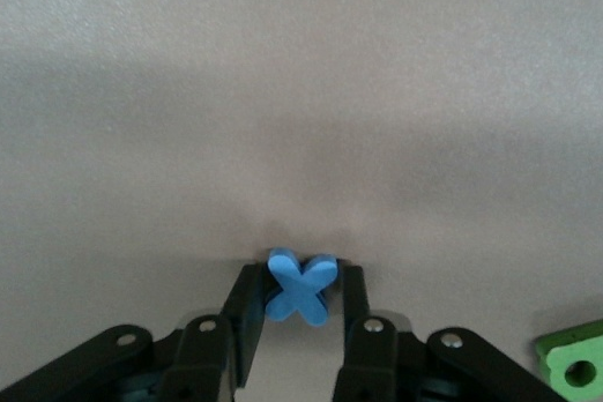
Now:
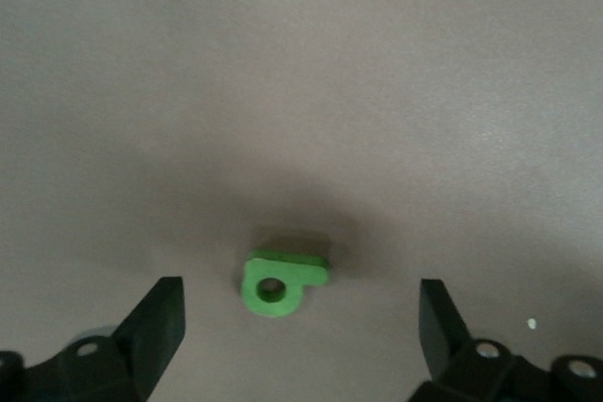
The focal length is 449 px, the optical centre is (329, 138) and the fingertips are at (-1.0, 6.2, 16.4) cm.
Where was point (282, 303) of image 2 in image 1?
[596, 382]
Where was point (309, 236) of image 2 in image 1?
[585, 303]
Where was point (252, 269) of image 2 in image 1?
[554, 361]
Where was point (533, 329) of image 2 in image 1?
out of view
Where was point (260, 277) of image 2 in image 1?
[565, 366]
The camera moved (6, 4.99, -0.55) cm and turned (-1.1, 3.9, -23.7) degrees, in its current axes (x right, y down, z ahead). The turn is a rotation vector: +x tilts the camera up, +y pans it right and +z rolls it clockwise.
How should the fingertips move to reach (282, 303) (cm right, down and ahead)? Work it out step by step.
Match in image 1: (596, 382)
Lens distortion: small
With the camera's turn undone = (596, 382) rotated by (1.1, -3.9, 23.7) degrees = (442, 441)
Disparity in x = 442 - 282 = 160 px
Pixels from centre = 442 - 329 = 113 px
Depth = (focal length × move right - pixels from centre × move ahead) / disparity = (449 × 6 - 113 × (-0.55)) / 160 = (2694 - (-62.15)) / 160 = 2756.15 / 160 = 17.2 cm
Right of the camera = (x - centre x) × depth / focal length = (282 - 329) × 17.2 / 449 = -1.8 cm
Down from the camera = (y - centre y) × depth / focal length = (303 - 138) × 17.2 / 449 = 6.3 cm
From the fingertips = (right, down, depth) - fingertips = (-1.8, 6.3, 17.2) - (-1.0, 6.2, 16.4) = (-0.8, 0.1, 0.8) cm
Between the fingers? maybe
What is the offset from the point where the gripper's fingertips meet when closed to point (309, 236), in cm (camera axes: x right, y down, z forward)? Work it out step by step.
Match in image 1: (585, 303)
Lens distortion: small
With the camera's turn undone = (585, 303) rotated by (1.1, -3.9, 23.7) degrees = (463, 368)
Disparity in x = 463 - 309 = 154 px
Pixels from centre = 463 - 329 = 134 px
Depth = (focal length × move right - pixels from centre × move ahead) / disparity = (449 × 6 - 134 × (-0.55)) / 154 = (2694 - (-73.7)) / 154 = 2767.7 / 154 = 18.0 cm
Right of the camera = (x - centre x) × depth / focal length = (309 - 329) × 18.0 / 449 = -0.8 cm
Down from the camera = (y - centre y) × depth / focal length = (236 - 138) × 18.0 / 449 = 3.9 cm
From the fingertips = (right, down, depth) - fingertips = (-0.8, 3.9, 18.0) - (-1.0, 6.2, 16.4) = (0.2, -2.3, 1.6) cm
Between the fingers? no
